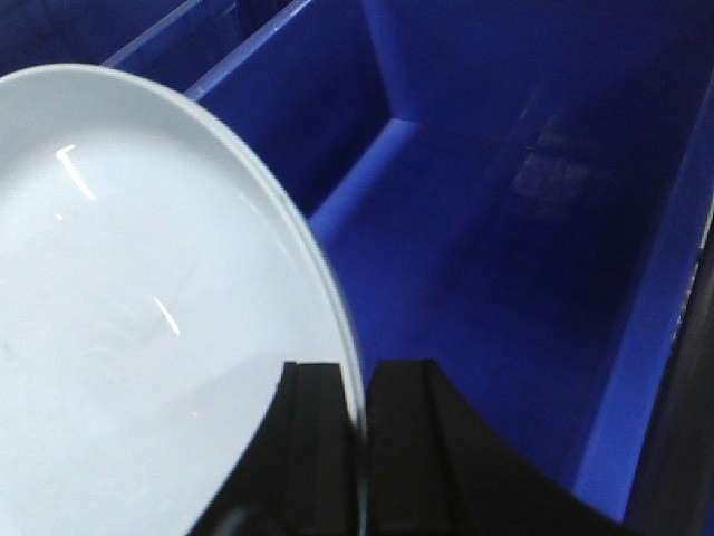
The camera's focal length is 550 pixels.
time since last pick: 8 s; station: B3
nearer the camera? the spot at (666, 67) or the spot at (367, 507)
the spot at (367, 507)
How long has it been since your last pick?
8 seconds
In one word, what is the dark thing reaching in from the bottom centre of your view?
Gripper
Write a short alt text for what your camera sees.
A shiny, rounded dish-like object seen close up in front of an open plastic bin.
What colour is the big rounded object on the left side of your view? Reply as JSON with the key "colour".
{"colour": "white"}
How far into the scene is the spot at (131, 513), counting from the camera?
15.3 cm
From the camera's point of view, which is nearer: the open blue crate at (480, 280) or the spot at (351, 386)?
the spot at (351, 386)
